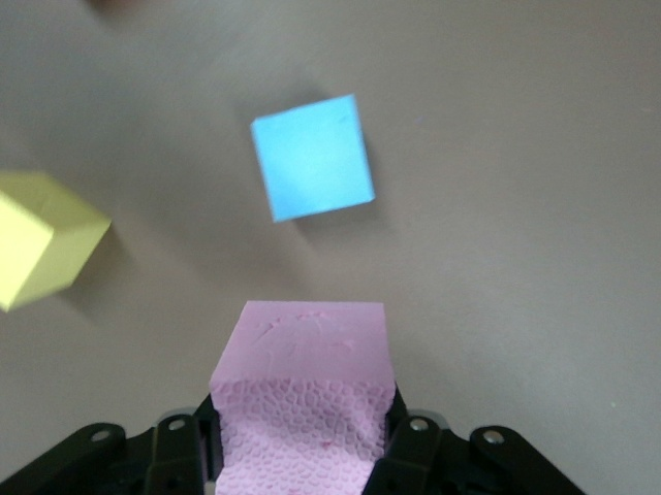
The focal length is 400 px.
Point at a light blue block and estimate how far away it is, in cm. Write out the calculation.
Location: (311, 146)
Endpoints: (301, 107), (324, 210)
Size in the image = √((324 − 301)² + (210 − 107)²) = 106 px
True size ≈ 6.0 cm
Distance from the camera = focal length × true size ÷ size in the image = 400 × 6.0 ÷ 106 = 22.6 cm
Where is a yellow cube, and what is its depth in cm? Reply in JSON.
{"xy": [52, 231], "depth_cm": 24.0}
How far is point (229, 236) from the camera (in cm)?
29.9
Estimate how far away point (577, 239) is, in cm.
29.5
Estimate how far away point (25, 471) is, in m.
0.094
